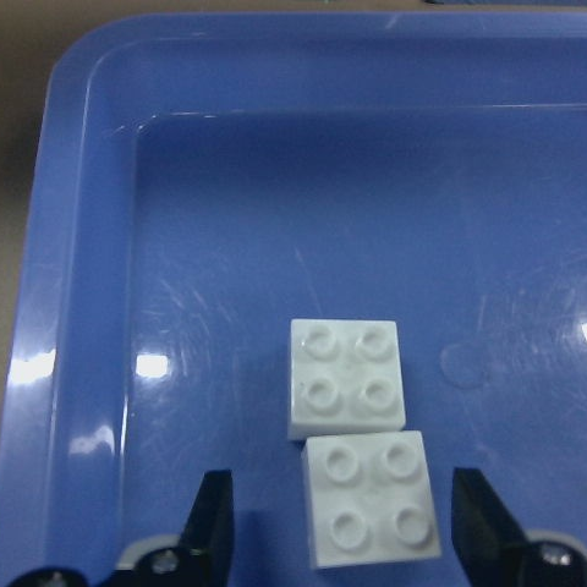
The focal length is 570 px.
How much should the claw move across and up or down to aim at the tray at pixel column 466, row 177 (inches)?
2 in right / 4 in up
Does the extended centerline of the gripper come within 0.8 in of the block at pixel column 347, row 384? True or false?
false
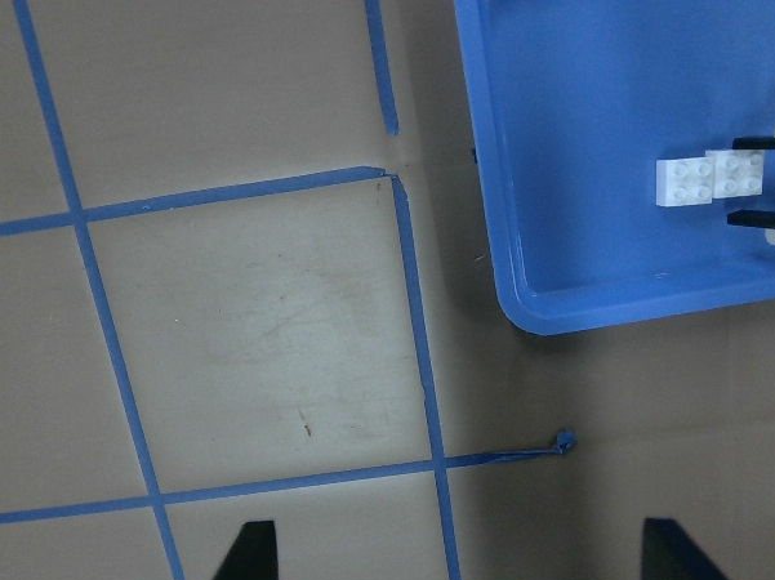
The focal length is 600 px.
How much should the claw move across and up or down to aim at the block at pixel column 684, row 179 (inches)?
7 in right / 5 in up
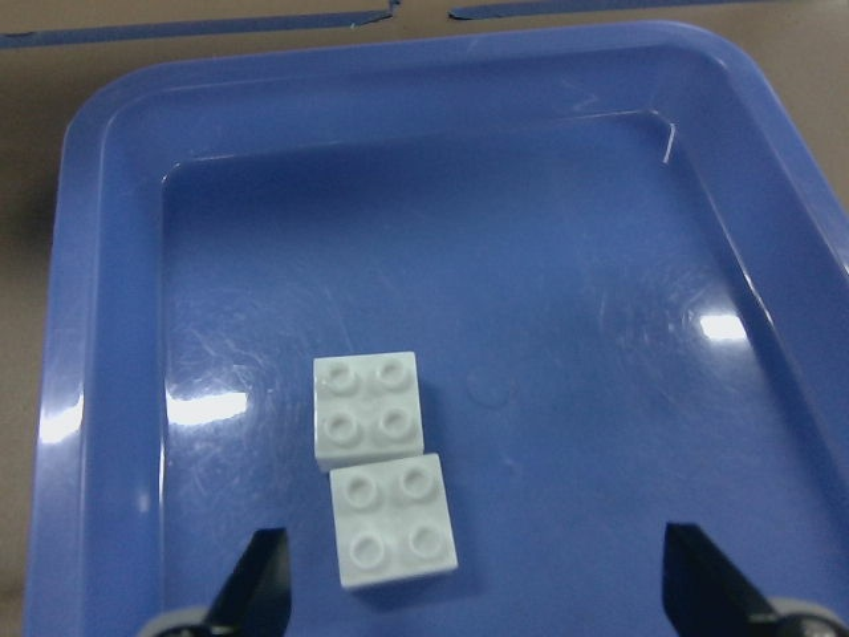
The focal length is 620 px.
How much should the claw move across and up or down to aim at the tray at pixel column 588, row 218 (inches)?
2 in right / 3 in up
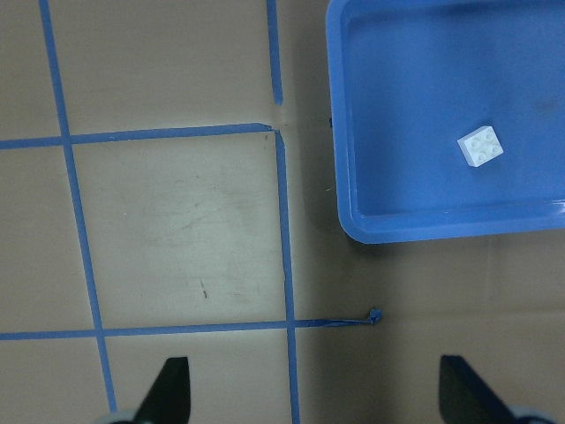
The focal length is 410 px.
How much should the claw move across and up or down to aim at the block at pixel column 479, row 146 (inches)?
8 in right / 4 in up
